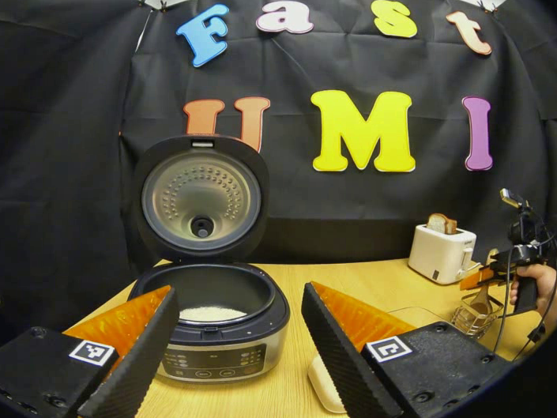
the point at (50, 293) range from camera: 57.1 cm
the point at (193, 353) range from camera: 20.0 cm
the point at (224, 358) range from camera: 21.2 cm
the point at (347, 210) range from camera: 75.0 cm
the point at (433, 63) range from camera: 60.6 cm
